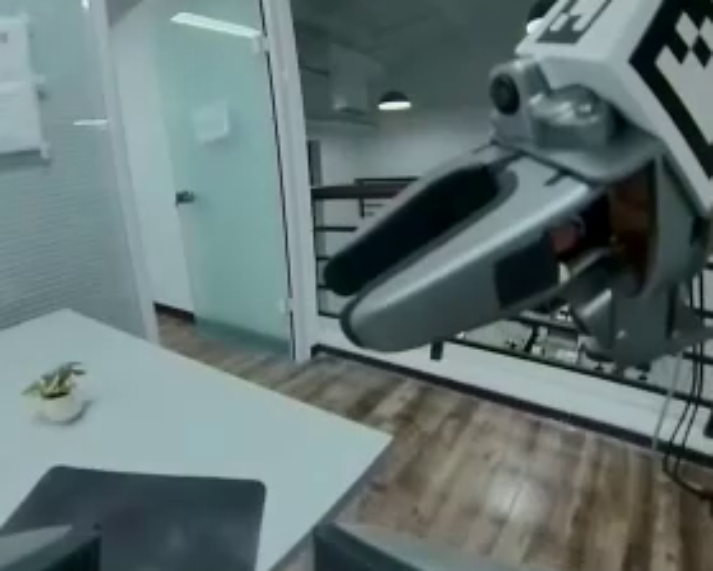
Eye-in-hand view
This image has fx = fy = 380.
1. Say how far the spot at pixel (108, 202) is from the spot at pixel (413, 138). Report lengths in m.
approximately 2.60 m
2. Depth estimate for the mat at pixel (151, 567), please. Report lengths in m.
approximately 0.22 m
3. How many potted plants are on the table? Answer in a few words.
Just one
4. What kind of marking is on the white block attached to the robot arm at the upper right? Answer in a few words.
Black-and-white square fiducial pattern
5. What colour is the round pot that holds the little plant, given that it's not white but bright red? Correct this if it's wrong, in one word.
White
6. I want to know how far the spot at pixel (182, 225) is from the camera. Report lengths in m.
approximately 2.49 m
